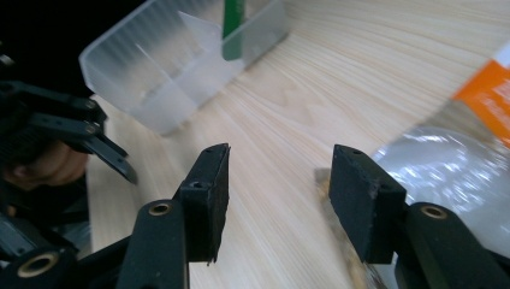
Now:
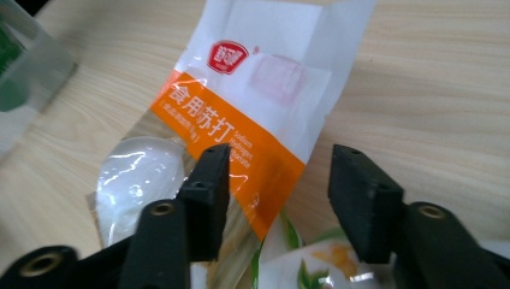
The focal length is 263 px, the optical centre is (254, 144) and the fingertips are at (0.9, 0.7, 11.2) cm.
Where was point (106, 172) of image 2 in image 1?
[383, 154]
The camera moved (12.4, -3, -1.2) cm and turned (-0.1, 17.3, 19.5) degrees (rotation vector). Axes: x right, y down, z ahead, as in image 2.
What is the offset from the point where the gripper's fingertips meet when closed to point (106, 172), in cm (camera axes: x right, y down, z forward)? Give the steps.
Match in image 1: (383, 154)
Lens distortion: small
Corrected for the turn = (383, 154) rotated by (0.1, -17.3, -19.5) degrees = (293, 126)
Shift in x = 293 − 106 = 187 px
Pixels from centre = 293 − 254 = 39 px
Depth = (focal length × move right − pixels from centre × move ahead) ÷ shift = (263 × 12.4 − 39 × (-1.2)) ÷ 187 = (3261.2 − (-46.8)) ÷ 187 = 3308 ÷ 187 = 17.7 cm
Right of the camera = (x − centre x) × depth ÷ focal length = (106 − 254) × 17.7 ÷ 263 = -10.0 cm
Down from the camera = (y − centre y) × depth ÷ focal length = (172 − 144) × 17.7 ÷ 263 = 1.9 cm
Offset = (right, down, depth) − fingertips = (-10.0, 1.9, 17.7) − (0.9, 0.7, 11.2) = (-10.9, 1.2, 6.5) cm
Between the fingers? no
